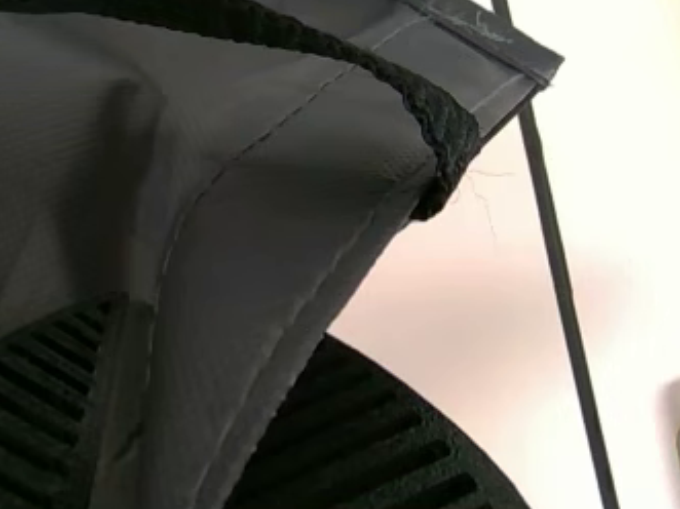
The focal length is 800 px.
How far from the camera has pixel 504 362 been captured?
0.52m

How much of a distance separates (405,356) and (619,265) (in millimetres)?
226

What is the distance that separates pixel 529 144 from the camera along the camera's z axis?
0.57 metres

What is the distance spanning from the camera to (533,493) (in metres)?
0.52

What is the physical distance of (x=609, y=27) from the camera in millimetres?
657

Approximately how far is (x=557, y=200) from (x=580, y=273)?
5.4 centimetres

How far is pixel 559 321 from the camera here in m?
0.56

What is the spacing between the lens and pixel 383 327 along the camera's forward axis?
0.46 m

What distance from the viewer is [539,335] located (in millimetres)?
544

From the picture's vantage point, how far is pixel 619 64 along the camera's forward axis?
66.0cm

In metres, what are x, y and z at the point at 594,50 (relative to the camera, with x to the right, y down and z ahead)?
(0.192, -0.156, 0.640)

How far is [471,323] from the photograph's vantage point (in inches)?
19.89

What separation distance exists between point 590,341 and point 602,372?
2.4 cm

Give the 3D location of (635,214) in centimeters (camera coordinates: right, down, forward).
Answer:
(22.1, -3.1, 64.0)

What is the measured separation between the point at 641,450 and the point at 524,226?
184mm

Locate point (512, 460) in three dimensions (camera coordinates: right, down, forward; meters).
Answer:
(0.104, 0.127, 0.511)
